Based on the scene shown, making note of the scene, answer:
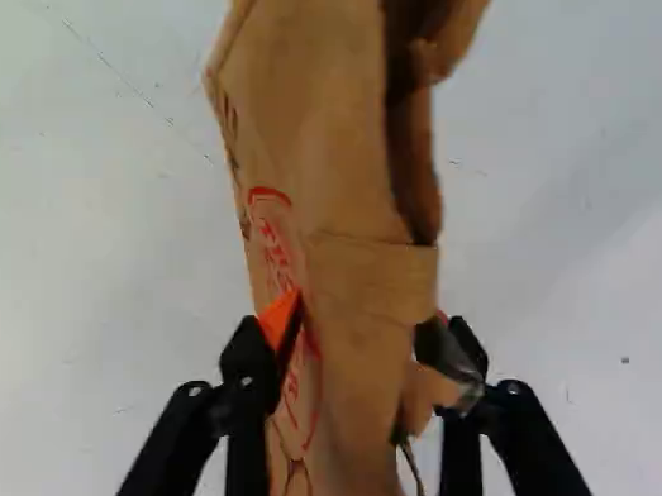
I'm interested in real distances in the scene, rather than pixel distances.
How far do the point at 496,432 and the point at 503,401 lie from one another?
0.011 m

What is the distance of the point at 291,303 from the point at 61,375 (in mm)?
493

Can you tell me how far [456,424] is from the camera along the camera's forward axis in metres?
0.103

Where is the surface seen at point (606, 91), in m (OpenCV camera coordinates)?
(0.306, -0.174, 0.308)

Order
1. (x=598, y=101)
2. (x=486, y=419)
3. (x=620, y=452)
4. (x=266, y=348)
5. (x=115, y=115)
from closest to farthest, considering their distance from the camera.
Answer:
(x=486, y=419) < (x=266, y=348) < (x=598, y=101) < (x=115, y=115) < (x=620, y=452)

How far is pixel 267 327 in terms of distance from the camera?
15.0 centimetres

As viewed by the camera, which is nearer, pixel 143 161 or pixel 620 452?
pixel 143 161

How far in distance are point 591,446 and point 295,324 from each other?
540mm

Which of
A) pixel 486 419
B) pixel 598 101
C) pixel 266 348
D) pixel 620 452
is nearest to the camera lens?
pixel 486 419

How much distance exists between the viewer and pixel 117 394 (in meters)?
0.452

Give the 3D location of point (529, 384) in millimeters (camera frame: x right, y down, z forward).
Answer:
(277, 189, 395)

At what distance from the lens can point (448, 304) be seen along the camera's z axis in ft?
1.241

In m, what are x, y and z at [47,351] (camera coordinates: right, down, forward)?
(-0.396, 0.144, 0.445)

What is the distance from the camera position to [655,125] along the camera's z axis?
310 millimetres

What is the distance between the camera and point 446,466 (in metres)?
0.090

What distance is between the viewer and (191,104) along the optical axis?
1.152 ft

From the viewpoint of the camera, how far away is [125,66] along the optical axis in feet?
1.143

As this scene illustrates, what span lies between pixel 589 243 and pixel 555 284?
6.3 cm

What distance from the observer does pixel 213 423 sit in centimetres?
11.6

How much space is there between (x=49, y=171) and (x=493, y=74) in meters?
0.525

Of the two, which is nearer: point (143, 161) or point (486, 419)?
point (486, 419)

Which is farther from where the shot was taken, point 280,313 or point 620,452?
point 620,452

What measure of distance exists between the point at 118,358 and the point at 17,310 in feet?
0.491
